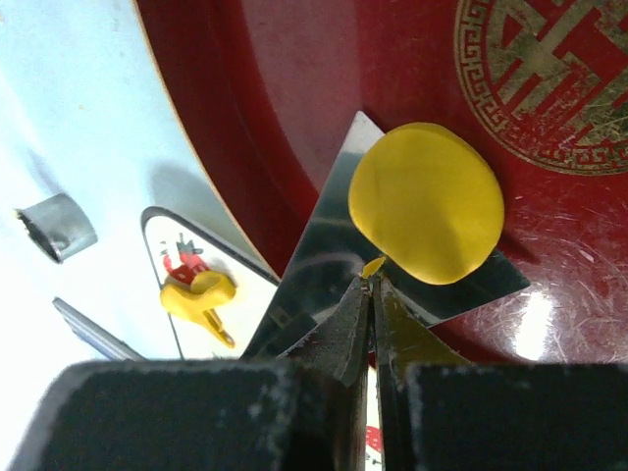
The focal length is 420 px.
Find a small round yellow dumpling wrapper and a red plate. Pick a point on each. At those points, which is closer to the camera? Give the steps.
Small round yellow dumpling wrapper: at (426, 196), depth ≈ 13.8 cm
Red plate: at (613, 102), depth ≈ 10.7 cm
Depths: 10.7 < 13.8
Closer: red plate
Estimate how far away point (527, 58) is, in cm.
11.3
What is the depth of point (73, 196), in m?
0.378
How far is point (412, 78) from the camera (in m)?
0.134
